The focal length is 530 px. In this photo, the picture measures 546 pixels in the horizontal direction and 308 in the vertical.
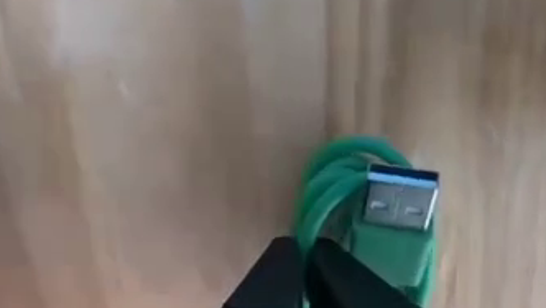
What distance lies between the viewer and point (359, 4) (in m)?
0.111

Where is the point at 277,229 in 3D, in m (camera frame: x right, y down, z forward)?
(0.001, 0.018, 0.127)

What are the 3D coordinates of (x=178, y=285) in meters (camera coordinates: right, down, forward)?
(-0.023, 0.032, 0.128)

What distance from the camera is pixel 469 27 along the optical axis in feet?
0.383

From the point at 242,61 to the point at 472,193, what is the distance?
6.5cm

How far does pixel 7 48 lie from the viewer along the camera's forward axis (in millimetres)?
104

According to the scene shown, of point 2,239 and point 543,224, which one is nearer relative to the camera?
point 2,239

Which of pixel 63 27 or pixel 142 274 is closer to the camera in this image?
pixel 63 27

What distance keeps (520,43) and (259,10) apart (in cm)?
5.9

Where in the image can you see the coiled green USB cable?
(362, 229)

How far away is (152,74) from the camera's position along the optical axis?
110mm

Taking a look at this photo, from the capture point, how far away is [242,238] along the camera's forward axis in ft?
0.413

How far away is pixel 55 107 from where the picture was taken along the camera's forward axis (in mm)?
109

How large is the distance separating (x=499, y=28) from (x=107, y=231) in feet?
0.320

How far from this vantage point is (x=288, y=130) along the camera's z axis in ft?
0.389

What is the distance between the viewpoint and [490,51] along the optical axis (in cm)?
11.9

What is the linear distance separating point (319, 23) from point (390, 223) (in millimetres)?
43

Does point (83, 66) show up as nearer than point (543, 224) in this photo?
Yes
